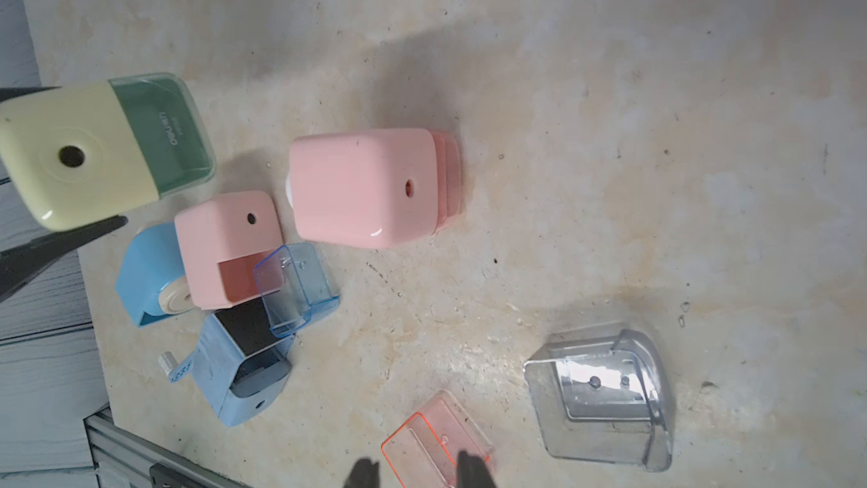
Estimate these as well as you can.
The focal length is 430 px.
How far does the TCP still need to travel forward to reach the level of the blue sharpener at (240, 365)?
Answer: 8.1in more.
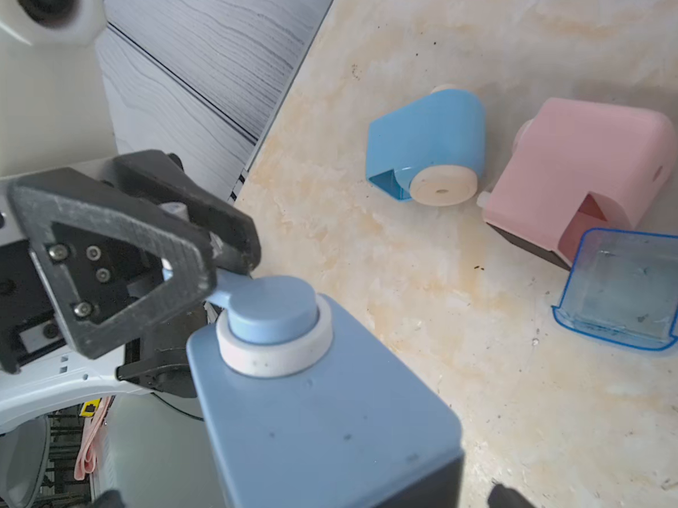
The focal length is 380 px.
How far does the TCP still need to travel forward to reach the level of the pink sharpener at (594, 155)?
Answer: 5.6in more.
